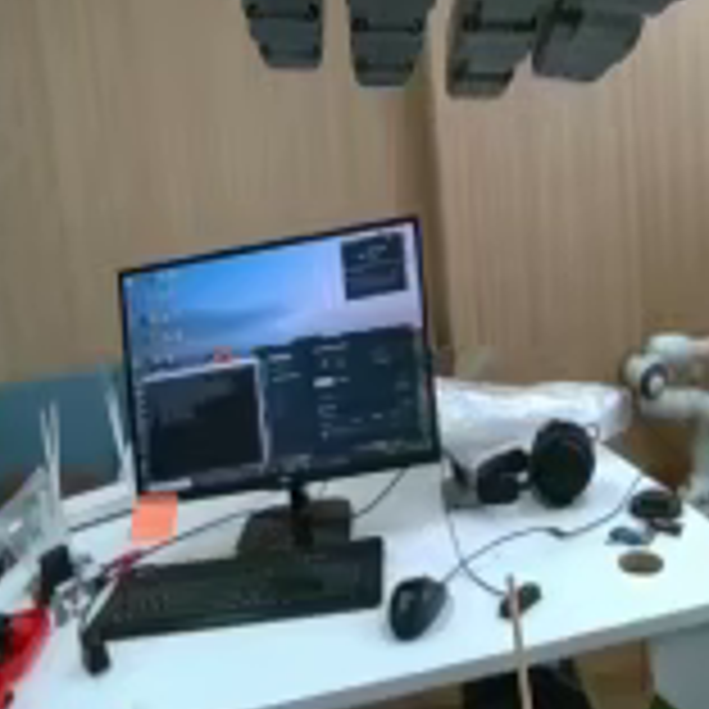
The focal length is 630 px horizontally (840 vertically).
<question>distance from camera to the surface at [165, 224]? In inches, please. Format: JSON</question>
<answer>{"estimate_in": 103.4}</answer>
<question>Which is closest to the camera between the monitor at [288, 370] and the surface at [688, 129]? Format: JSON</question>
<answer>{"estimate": "monitor at [288, 370]"}</answer>
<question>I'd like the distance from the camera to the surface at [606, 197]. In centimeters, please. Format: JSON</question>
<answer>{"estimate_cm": 255.1}</answer>
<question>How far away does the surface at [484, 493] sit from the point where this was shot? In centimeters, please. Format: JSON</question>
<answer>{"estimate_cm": 109.0}</answer>
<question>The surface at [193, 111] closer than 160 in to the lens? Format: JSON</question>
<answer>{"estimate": true}</answer>
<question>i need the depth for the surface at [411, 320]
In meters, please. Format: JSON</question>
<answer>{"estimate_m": 1.066}</answer>
